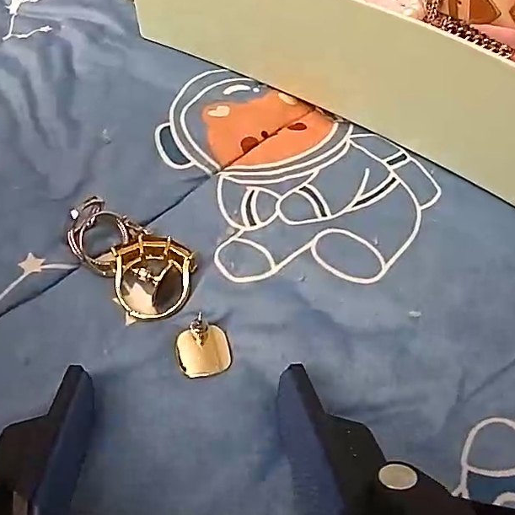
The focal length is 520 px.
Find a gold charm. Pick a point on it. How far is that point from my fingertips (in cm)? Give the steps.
Where the fingertips would meet: pixel (187, 386), depth ≈ 12.9 cm
Gold charm: pixel (201, 347), depth ≈ 12.7 cm
Forward = object depth − fingertip depth = 12.7 − 12.9 = -0.2 cm
Right of the fingertips ≈ 0.3 cm
Down from the fingertips ≈ -1.1 cm
Distance = √(forward² + right² + down²) = √((-0.2)² + 0.3² + (-1.1)²) = 1.2 cm
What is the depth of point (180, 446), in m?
0.111
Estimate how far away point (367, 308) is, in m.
0.129
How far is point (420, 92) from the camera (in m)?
0.146
